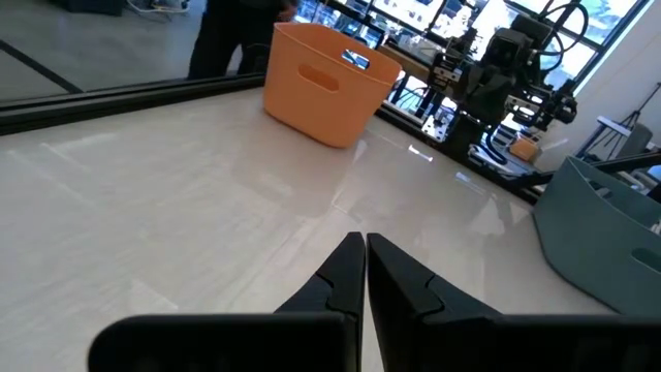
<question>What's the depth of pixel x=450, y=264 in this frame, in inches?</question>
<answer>15.7</answer>
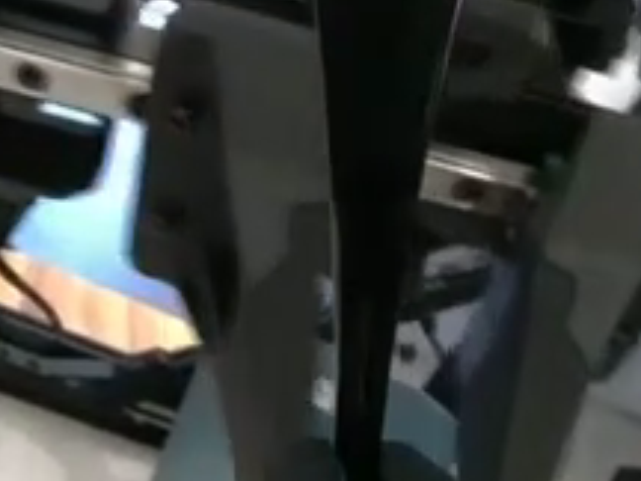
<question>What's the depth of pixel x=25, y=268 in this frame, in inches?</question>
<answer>27.5</answer>
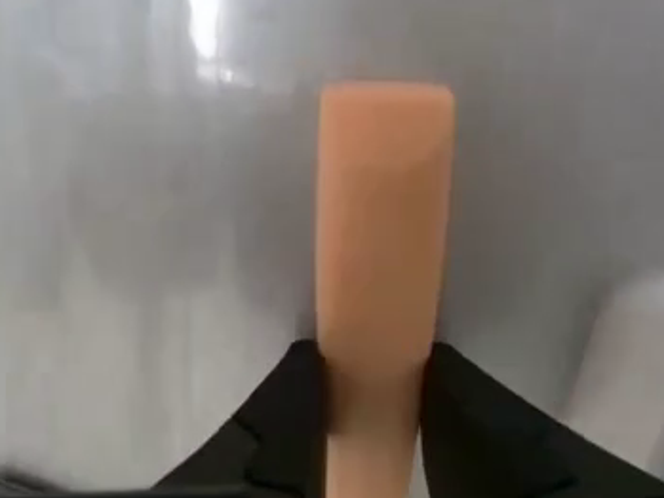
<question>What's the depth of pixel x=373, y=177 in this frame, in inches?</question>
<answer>3.6</answer>
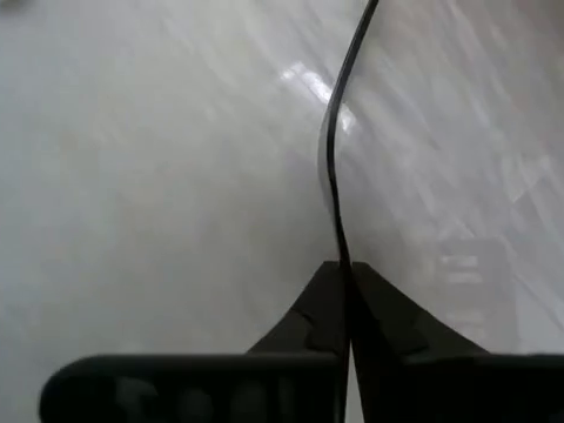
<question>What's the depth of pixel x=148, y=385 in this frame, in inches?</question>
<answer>1.3</answer>
